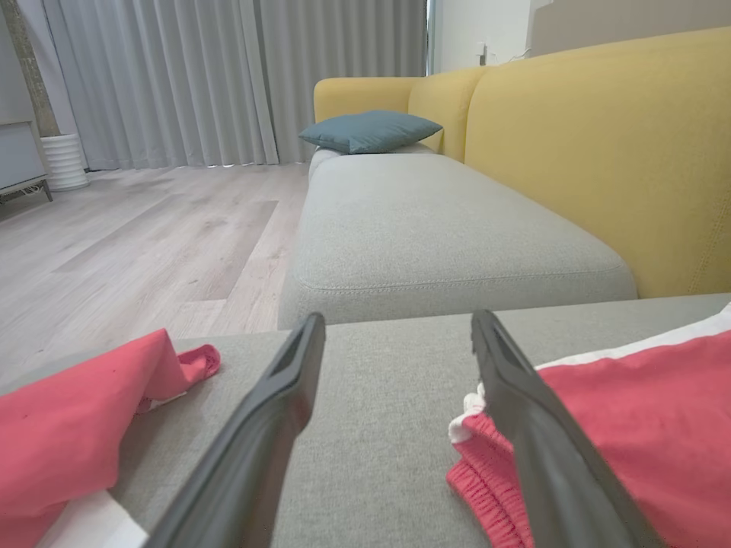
Input: Please determine how far apart pixel x=312, y=81 and pixel x=297, y=146 are. Report lengths in cm. Just the number.
Output: 56.5
Input: How far is pixel x=703, y=268 to pixel x=135, y=425 in cm? Just the number.
Output: 70.7
Input: what depth is pixel x=410, y=116 at
Report lengths in cm. Just the number.
Output: 169.4
